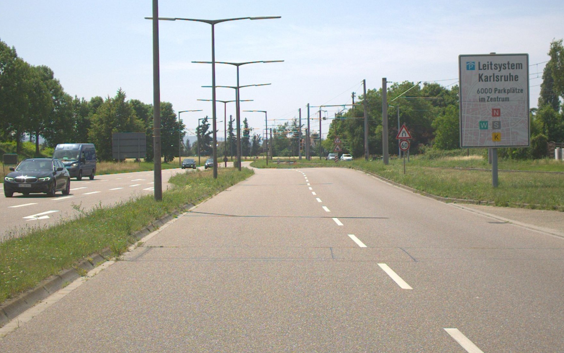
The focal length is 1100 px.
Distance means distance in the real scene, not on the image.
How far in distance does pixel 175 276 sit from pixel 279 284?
1.62 m

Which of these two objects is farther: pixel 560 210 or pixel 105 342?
pixel 560 210

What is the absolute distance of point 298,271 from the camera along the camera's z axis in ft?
48.8

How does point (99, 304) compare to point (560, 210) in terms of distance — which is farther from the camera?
point (560, 210)

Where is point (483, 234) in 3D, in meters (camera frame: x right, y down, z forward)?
(4.08, 1.15, 22.29)

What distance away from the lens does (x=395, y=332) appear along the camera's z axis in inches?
381

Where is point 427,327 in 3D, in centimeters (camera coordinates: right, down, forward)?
(131, 136, 1001)

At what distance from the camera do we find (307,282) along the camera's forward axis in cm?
1355

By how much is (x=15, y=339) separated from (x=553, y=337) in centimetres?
459

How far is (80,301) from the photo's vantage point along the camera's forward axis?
38.0 ft

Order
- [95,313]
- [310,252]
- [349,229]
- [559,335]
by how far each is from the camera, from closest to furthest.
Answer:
[559,335] → [95,313] → [310,252] → [349,229]

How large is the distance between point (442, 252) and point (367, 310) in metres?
6.98

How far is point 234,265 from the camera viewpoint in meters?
15.7

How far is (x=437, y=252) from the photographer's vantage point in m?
17.9

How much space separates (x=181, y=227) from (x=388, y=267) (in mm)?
9056

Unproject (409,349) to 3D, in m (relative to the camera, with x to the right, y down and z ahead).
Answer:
(1.01, 1.37, 8.83)

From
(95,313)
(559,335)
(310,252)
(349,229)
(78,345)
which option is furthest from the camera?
(349,229)

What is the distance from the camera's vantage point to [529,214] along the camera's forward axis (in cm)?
2881

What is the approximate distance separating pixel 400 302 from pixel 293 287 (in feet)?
5.71

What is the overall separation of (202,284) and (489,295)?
133 inches

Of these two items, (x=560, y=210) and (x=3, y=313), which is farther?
(x=560, y=210)

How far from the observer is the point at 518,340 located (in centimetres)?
942

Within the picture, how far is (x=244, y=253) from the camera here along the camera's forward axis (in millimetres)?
17551
